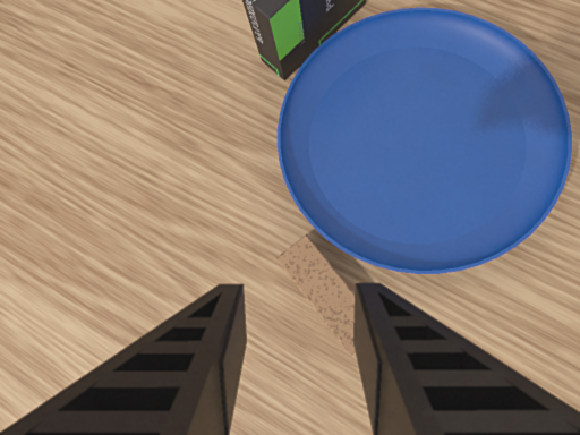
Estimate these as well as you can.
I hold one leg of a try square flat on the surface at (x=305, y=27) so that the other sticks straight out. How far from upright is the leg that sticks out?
about 90°
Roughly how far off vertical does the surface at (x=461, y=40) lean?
about 61°
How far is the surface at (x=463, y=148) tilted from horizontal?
about 0°
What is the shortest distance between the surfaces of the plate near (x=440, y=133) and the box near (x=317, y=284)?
about 0.6 cm
